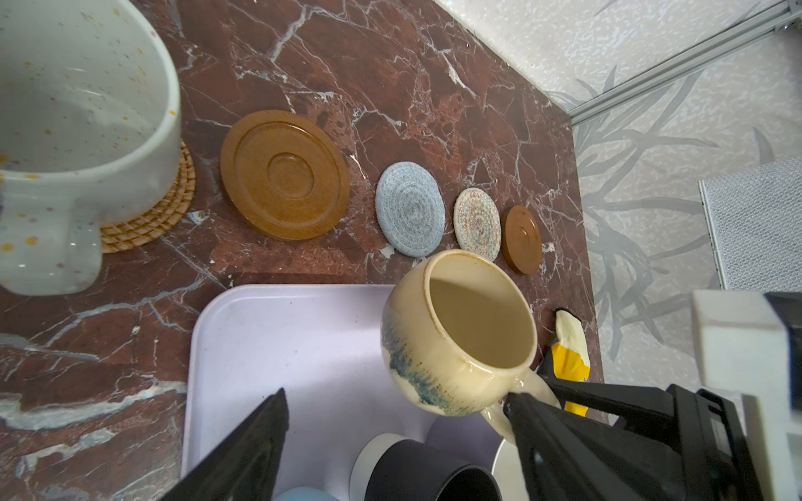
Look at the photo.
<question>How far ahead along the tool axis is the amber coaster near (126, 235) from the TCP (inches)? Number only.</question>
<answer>4.2</answer>
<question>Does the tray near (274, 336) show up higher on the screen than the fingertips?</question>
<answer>yes</answer>
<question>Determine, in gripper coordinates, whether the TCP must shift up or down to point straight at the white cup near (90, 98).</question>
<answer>up</answer>
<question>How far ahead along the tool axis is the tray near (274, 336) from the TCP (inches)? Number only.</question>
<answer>4.5</answer>
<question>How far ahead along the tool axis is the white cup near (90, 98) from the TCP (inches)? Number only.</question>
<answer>5.3</answer>
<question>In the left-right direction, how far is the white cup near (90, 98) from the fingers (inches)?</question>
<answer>left 7.4</answer>
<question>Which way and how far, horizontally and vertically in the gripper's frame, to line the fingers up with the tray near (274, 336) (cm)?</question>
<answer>left 9.9 and down 7.3</answer>
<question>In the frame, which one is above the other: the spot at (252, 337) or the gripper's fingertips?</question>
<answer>the spot at (252, 337)</answer>
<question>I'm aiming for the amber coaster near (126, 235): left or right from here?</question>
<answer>left</answer>
